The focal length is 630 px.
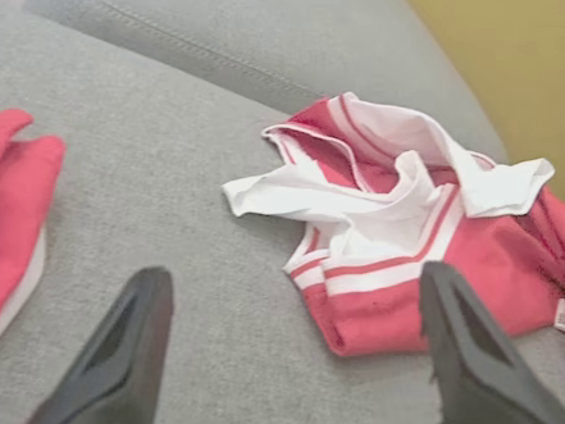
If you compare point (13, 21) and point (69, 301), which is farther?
point (13, 21)

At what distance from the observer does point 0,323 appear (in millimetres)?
196

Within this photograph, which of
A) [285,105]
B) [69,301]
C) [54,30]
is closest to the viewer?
[69,301]

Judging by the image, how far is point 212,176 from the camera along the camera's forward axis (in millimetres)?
323

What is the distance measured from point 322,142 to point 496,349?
12.61 inches

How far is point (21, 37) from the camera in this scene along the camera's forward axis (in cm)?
36.2

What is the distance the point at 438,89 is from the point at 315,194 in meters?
0.485

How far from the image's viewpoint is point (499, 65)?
910 millimetres

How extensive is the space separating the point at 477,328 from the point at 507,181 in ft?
0.987

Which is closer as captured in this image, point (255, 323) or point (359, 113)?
point (255, 323)

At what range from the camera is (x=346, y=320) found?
250mm

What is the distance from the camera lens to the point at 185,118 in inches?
14.34

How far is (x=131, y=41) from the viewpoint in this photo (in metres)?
0.565

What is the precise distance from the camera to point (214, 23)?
0.597 m

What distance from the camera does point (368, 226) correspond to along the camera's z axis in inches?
12.01

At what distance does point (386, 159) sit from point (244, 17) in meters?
0.310

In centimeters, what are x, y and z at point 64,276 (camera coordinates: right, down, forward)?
(-7.9, 2.3, 22.7)

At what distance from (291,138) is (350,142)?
0.123 feet

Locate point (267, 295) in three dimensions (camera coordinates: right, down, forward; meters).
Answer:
(-0.006, 0.036, 0.267)

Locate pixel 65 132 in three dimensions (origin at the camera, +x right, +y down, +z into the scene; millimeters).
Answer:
(-101, -37, 296)

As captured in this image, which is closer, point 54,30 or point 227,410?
point 227,410

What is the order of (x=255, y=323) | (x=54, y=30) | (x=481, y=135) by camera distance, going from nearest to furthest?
(x=255, y=323), (x=54, y=30), (x=481, y=135)

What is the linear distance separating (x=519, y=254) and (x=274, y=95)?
12.57 inches
